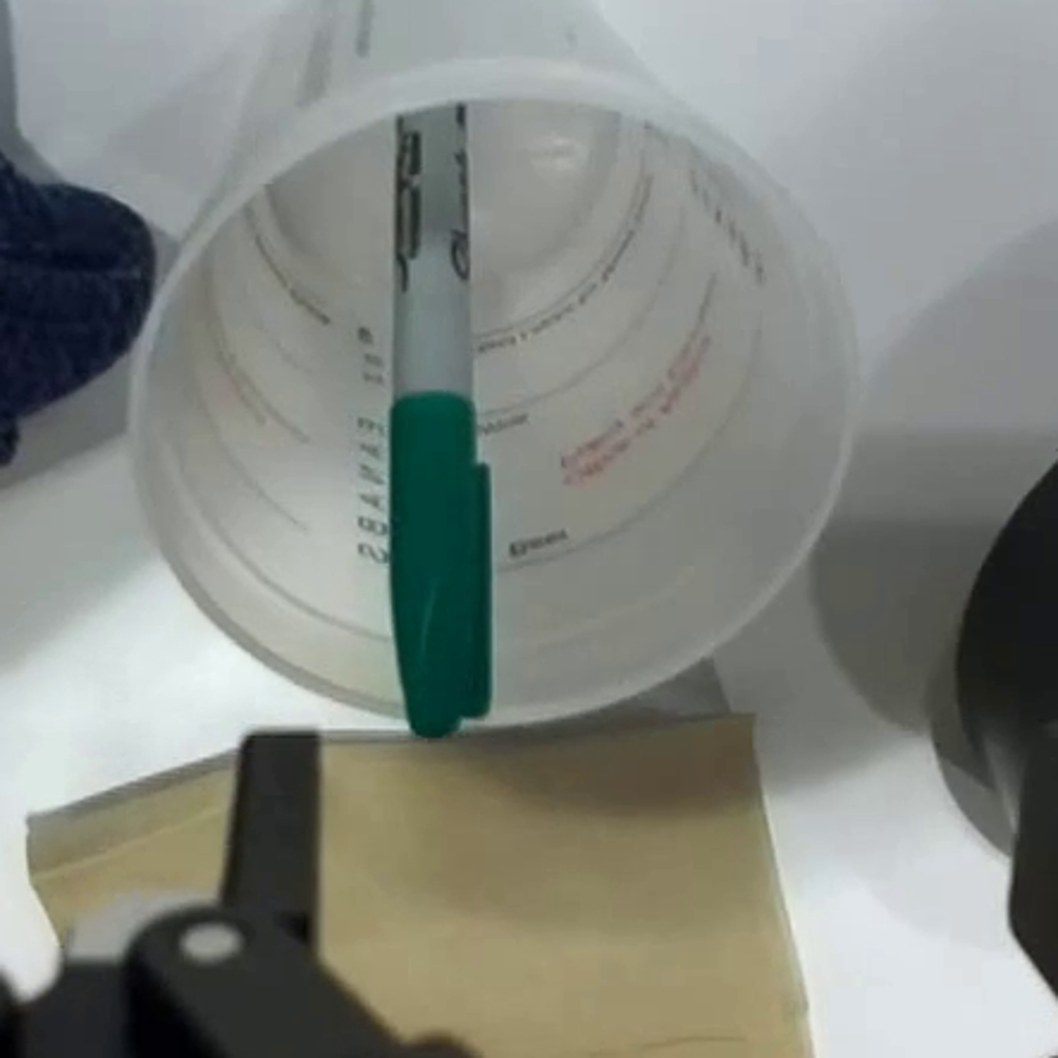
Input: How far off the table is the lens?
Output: 30.0 centimetres.
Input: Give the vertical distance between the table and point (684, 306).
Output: 5.5 centimetres.
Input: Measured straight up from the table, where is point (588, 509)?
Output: 7.0 centimetres.
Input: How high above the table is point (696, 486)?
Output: 8.0 centimetres.
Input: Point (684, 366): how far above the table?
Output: 6.3 centimetres.
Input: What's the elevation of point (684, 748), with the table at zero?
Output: 0.0 centimetres.
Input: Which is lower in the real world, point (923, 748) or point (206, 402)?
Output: Point (923, 748).
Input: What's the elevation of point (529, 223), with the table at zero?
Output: 1.5 centimetres.
